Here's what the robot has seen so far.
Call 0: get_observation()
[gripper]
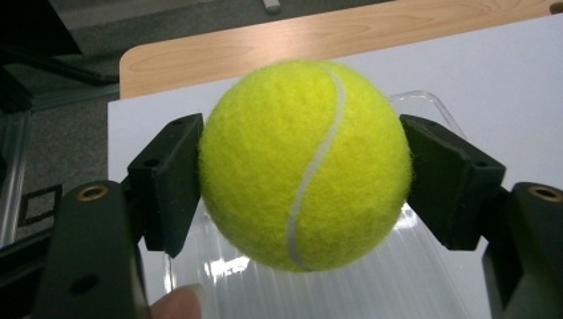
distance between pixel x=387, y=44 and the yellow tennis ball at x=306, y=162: 31.7 centimeters.
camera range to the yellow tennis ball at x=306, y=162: 7.7 centimeters.
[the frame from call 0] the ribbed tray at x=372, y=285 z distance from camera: 18.7 centimeters.
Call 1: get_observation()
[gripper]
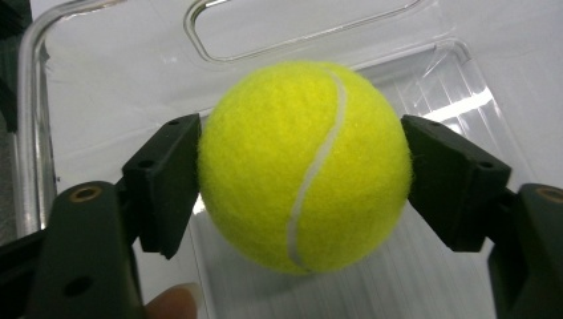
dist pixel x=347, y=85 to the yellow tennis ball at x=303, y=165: 2.9 centimeters.
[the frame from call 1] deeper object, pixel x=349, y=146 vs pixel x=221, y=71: Pixel x=221, y=71.
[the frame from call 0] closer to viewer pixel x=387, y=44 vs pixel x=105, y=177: Pixel x=387, y=44.
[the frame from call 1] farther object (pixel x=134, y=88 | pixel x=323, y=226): Pixel x=134, y=88.
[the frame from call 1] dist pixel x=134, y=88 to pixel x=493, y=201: 17.2 centimeters.
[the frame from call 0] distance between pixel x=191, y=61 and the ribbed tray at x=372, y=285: 28.5 centimeters.
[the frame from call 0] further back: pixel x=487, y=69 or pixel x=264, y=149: Pixel x=487, y=69.
